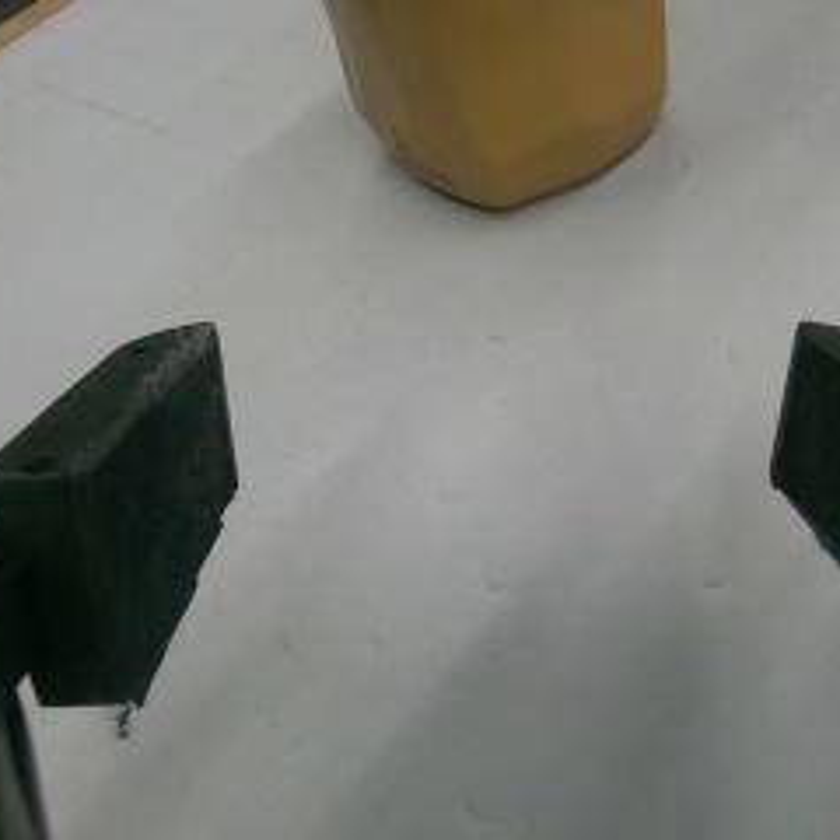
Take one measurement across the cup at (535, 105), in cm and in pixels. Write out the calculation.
Physical span ≈ 7.6 cm
Edge pixels: (355, 105), (659, 105)
Apparent span = 659 - 355 = 304 px
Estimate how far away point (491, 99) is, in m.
0.166
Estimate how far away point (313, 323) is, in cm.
18.3
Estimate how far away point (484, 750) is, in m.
0.117
